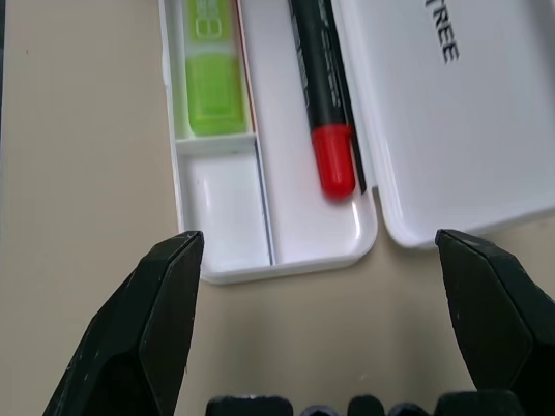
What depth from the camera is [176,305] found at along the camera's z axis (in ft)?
0.316

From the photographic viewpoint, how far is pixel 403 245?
0.566ft

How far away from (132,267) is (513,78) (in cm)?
16.6

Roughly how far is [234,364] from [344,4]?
18.2 cm

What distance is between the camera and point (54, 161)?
18.5cm

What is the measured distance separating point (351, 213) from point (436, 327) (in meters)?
0.066

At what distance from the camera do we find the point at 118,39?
0.205m

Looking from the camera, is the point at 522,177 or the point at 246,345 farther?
the point at 246,345

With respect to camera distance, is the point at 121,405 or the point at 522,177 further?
the point at 522,177

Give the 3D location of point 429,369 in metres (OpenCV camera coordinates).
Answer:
(0.068, 0.073, 0.178)

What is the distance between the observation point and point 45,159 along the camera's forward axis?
18.4 centimetres

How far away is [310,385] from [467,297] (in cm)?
9.5

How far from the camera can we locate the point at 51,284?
6.68 inches

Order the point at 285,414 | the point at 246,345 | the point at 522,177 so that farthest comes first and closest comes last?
the point at 246,345, the point at 522,177, the point at 285,414

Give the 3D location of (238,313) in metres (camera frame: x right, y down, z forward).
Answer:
(-0.017, 0.046, 0.176)

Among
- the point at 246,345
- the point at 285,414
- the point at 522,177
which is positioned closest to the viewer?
the point at 285,414

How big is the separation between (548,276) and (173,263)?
190mm

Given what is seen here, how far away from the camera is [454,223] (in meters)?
0.159

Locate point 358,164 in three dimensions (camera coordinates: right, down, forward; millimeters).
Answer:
(38, -21, 191)

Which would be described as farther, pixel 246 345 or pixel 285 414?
pixel 246 345

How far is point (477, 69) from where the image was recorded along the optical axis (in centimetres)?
15.3

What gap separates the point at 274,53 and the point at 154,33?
0.061 m

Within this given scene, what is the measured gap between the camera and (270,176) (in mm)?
193
